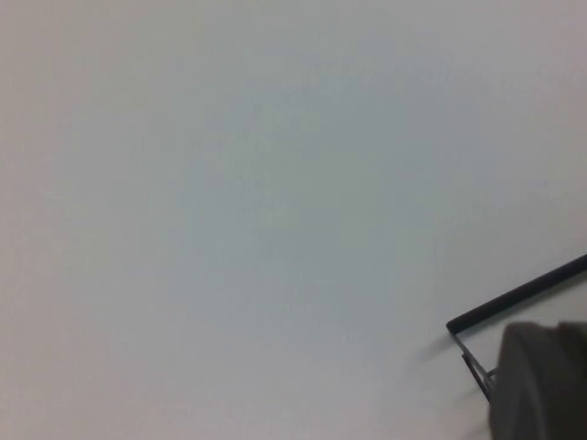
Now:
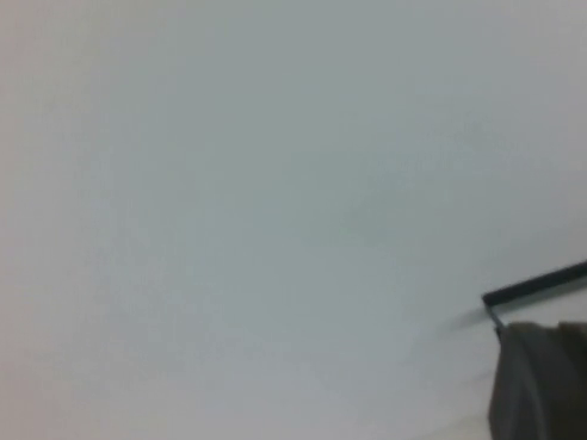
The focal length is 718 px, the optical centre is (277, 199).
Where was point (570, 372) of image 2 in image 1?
on the gripper
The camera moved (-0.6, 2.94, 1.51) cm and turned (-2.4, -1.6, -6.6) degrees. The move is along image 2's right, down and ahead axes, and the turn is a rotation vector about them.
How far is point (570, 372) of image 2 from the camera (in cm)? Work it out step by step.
Same point in image 1: it moves with the camera, so can't triangulate
Depth by eye ≈ 9.2 cm
